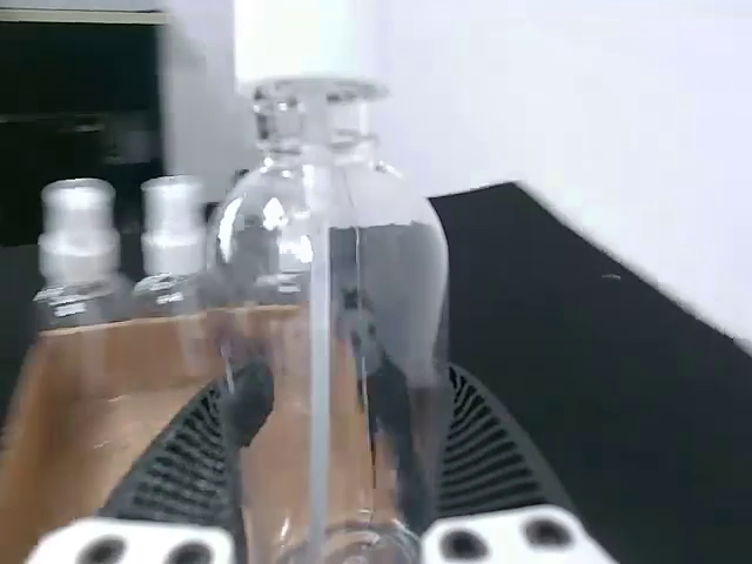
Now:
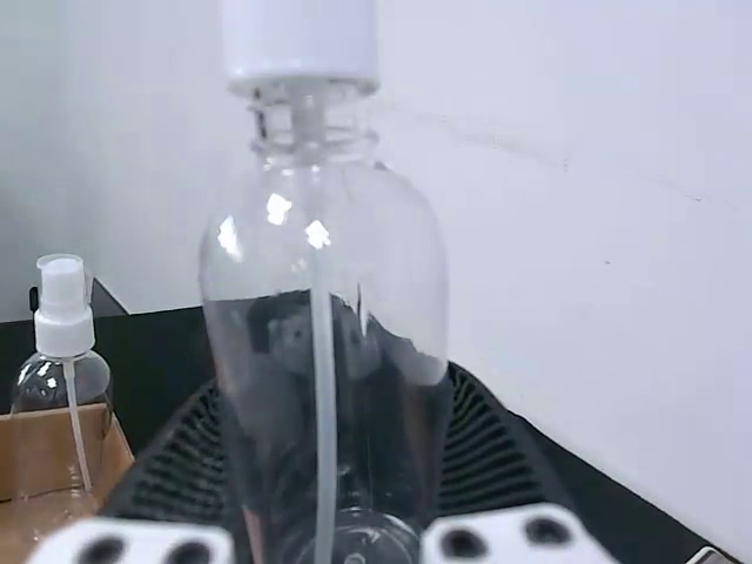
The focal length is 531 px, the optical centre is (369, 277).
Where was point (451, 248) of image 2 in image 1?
[667, 149]
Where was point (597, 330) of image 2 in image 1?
out of view
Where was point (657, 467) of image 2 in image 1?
out of view
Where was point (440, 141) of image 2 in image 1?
[670, 19]
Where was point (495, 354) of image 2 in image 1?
[704, 273]
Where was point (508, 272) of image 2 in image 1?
[738, 181]
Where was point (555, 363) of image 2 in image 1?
out of view
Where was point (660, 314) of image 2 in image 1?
out of view
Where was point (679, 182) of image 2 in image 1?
out of view
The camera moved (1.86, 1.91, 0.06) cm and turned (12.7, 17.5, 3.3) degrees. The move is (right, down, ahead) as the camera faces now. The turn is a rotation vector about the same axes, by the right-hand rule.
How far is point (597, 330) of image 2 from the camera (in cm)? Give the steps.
Same point in image 1: out of view, so can't triangulate
Estimated depth ≈ 44.9 cm
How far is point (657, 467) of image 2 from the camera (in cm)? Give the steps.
Same point in image 1: out of view, so can't triangulate
Estimated depth ≈ 42.5 cm
